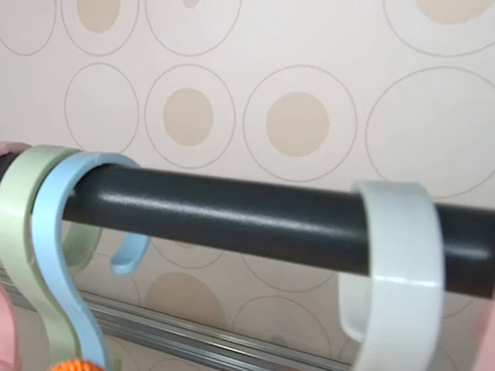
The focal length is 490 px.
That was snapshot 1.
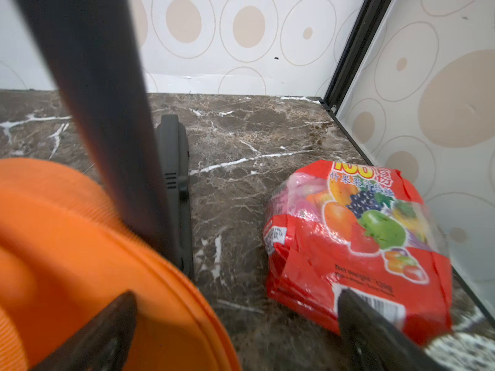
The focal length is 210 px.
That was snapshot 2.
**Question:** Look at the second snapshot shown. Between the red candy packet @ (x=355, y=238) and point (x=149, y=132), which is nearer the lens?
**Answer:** point (x=149, y=132)

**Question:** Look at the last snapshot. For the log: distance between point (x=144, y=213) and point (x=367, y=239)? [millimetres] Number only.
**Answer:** 175

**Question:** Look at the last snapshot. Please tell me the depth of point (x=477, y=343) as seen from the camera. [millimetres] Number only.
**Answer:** 129

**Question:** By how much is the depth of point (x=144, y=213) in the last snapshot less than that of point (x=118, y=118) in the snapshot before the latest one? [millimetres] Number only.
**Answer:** 467

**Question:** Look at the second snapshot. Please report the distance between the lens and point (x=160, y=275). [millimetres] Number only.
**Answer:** 76

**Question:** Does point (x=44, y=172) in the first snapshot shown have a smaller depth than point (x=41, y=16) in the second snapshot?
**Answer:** No.

